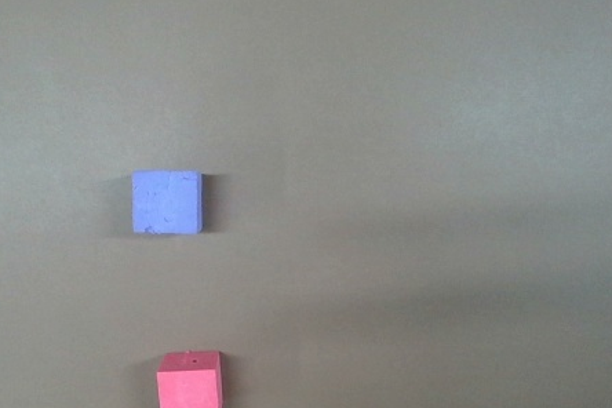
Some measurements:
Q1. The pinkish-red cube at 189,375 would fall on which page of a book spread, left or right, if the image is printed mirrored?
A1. right

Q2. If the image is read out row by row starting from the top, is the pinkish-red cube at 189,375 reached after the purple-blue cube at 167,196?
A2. yes

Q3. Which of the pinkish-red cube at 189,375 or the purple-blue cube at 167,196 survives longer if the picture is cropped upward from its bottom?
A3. the purple-blue cube

